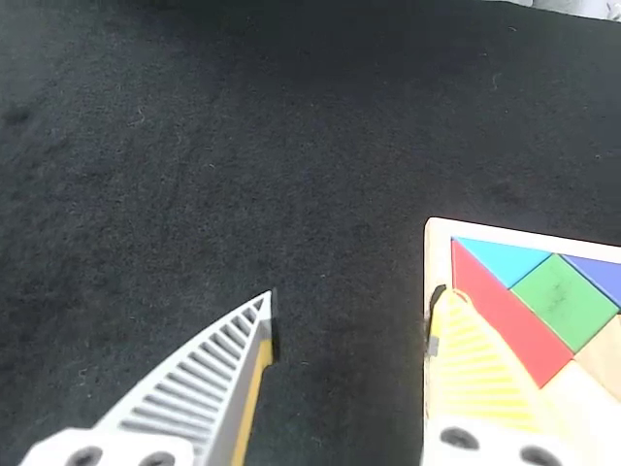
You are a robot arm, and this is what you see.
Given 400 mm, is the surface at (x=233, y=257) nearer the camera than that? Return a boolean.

true

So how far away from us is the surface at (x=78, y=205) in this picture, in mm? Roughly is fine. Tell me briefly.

214 mm, roughly.

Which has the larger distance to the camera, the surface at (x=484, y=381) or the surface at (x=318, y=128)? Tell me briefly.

Farther: the surface at (x=318, y=128)

